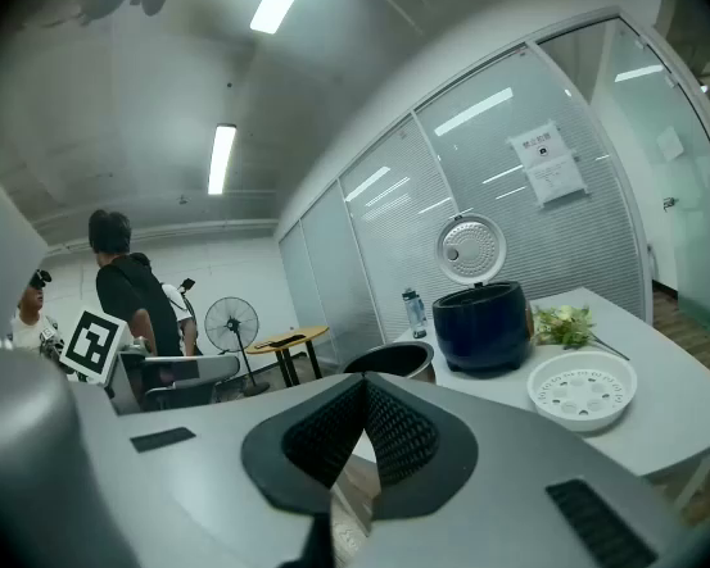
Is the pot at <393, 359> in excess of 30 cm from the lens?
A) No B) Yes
B) Yes
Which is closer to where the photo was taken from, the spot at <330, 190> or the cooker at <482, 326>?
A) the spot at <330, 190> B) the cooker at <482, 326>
B) the cooker at <482, 326>
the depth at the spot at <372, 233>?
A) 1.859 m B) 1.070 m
A) 1.859 m
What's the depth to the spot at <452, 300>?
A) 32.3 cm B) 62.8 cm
B) 62.8 cm
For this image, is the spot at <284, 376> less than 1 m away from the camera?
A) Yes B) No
B) No
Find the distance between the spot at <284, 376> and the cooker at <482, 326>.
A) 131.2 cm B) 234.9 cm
B) 234.9 cm
